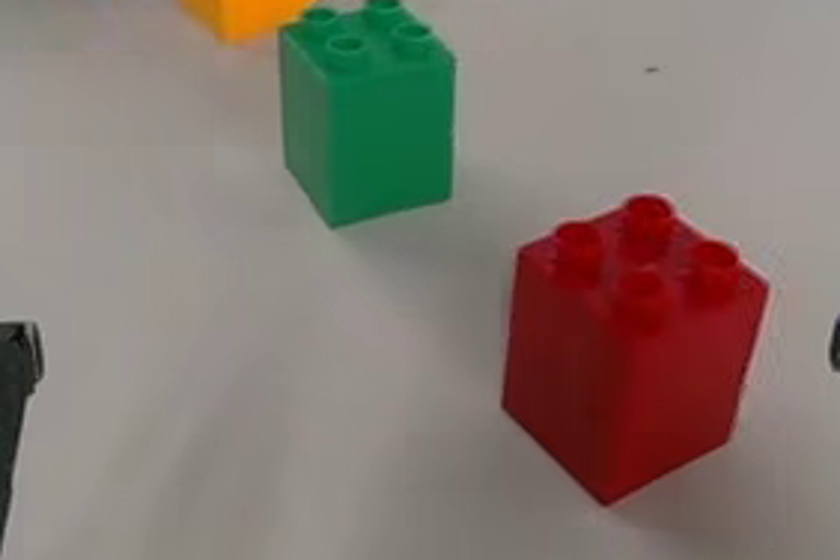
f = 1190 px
Ignore everything else; how wide is the red cube?
Answer: It measures about 48 mm.
